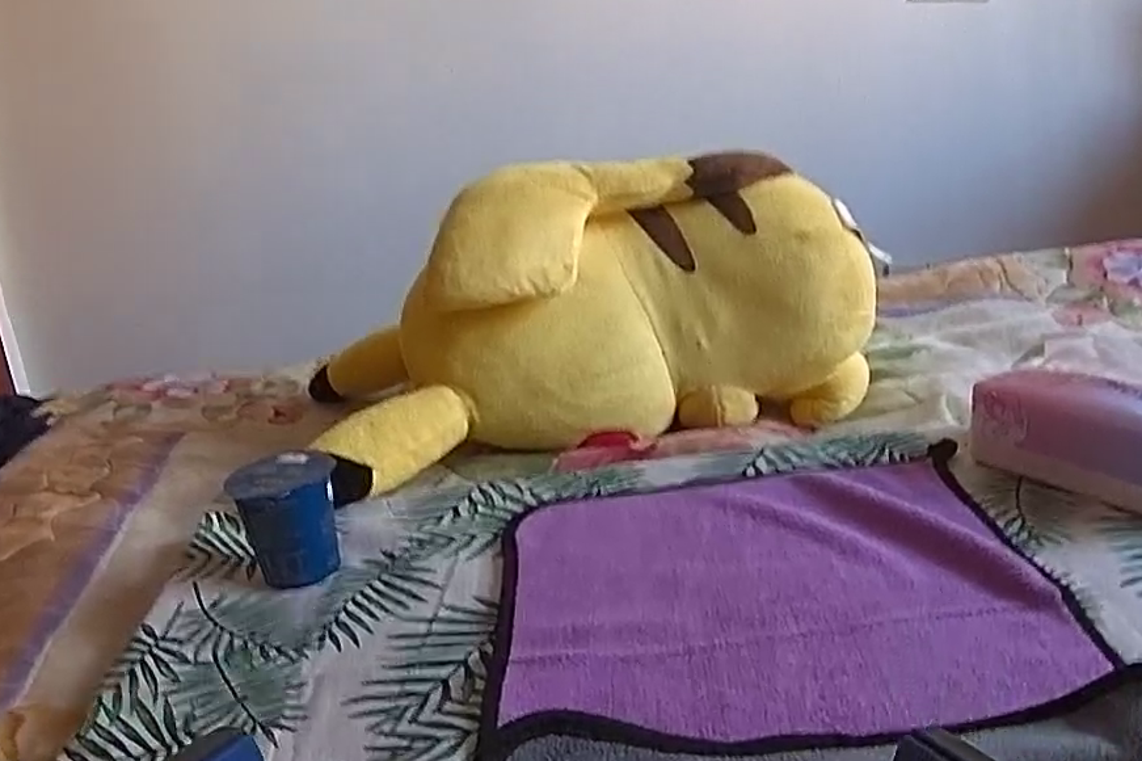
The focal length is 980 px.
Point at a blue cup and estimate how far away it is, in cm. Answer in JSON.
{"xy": [281, 497], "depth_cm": 53.7}
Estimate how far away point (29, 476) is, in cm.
73.5
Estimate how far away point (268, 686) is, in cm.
46.9
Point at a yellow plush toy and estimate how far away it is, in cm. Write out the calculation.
Location: (644, 297)
Edge pixels: (564, 163), (607, 431)
Size in the image = √((607 − 564)² + (431 − 163)²) = 271 px
Actual size ≈ 21.6 cm
Distance = focal length × actual size / size in the image = 980 × 21.6 / 271 = 78.1 cm
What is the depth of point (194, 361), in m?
1.802
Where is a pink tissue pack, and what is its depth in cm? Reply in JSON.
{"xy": [1125, 445], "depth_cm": 51.3}
